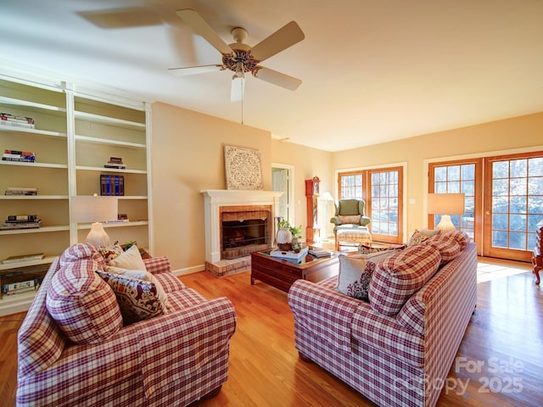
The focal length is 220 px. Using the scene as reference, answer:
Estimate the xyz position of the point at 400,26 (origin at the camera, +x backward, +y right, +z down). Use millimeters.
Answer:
(-1804, 1032, -1421)

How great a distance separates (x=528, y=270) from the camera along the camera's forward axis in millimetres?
3488

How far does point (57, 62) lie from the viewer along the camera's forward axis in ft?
7.55

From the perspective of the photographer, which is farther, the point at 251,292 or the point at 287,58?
the point at 251,292

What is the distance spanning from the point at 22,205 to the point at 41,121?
991 mm

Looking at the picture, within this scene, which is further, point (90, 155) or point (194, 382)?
point (90, 155)

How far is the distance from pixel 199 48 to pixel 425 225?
5.33 metres

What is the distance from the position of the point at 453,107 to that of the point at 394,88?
1.36 meters

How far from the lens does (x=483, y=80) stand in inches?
103

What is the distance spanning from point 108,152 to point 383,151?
562cm

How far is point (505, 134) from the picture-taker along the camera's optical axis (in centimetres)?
398

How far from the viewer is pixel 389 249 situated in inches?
68.7

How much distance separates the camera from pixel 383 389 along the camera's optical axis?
123 cm

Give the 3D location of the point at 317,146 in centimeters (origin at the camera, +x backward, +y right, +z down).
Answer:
(-593, 122, -151)

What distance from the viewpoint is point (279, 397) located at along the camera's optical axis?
4.53 feet

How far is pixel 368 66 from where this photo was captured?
2352mm

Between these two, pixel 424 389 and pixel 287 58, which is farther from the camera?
pixel 287 58

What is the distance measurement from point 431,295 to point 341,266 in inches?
20.9

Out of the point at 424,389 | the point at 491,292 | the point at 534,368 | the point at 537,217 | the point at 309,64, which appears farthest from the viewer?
the point at 537,217

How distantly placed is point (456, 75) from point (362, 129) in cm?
199

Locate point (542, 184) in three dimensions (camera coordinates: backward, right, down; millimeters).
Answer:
(-3719, 4489, -316)

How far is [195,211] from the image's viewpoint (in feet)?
12.0

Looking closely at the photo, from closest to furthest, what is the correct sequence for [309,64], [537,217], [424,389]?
[424,389] < [309,64] < [537,217]
